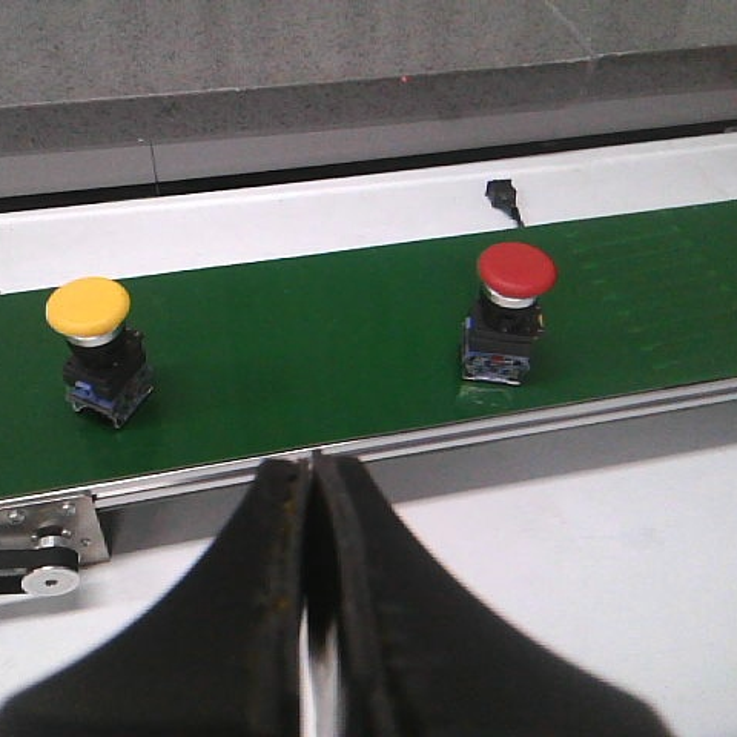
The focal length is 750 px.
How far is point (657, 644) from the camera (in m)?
0.391
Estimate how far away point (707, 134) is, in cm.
72.5
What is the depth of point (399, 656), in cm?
6.6
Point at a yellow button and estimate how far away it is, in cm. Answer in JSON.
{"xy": [91, 306], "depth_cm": 34.7}
